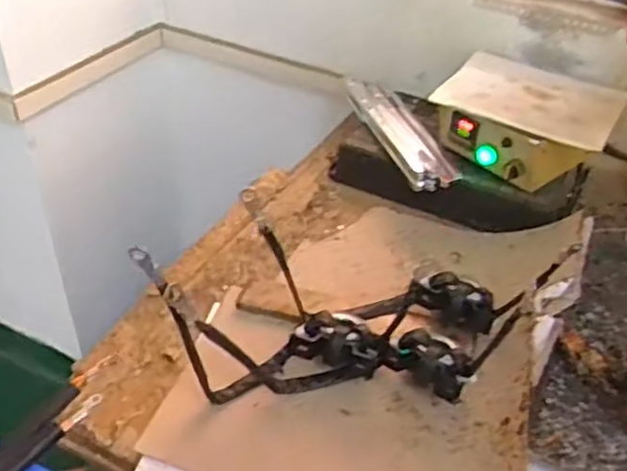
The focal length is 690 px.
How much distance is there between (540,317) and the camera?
0.81 metres

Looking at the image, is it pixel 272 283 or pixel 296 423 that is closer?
pixel 296 423

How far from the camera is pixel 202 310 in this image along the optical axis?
35.36 inches

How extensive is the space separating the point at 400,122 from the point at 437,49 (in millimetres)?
176

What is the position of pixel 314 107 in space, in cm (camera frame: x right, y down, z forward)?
(0.4, -27.5, 148.3)

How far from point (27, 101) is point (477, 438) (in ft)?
3.21

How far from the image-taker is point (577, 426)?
2.396 ft

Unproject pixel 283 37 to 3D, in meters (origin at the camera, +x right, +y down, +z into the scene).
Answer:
(-0.061, -0.406, 1.413)

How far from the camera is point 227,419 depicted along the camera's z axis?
78.0cm

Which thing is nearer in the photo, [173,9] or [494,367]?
[494,367]

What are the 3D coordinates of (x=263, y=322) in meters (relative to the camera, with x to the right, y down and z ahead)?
(-0.063, 0.110, 0.884)

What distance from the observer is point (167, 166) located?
1667 millimetres

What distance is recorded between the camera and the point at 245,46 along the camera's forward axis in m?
1.47

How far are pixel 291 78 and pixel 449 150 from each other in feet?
1.66

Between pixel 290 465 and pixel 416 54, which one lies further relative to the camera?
pixel 416 54

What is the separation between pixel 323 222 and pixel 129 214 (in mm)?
818

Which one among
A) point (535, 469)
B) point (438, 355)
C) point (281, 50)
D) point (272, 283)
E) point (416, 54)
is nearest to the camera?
point (535, 469)

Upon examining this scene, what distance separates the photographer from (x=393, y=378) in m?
0.80

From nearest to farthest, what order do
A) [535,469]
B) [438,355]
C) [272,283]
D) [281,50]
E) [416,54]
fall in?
[535,469] → [438,355] → [272,283] → [416,54] → [281,50]

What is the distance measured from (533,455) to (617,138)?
70.9 cm

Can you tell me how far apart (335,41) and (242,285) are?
0.61 metres

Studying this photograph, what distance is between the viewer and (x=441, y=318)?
85.1 cm

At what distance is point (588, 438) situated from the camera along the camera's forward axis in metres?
0.72
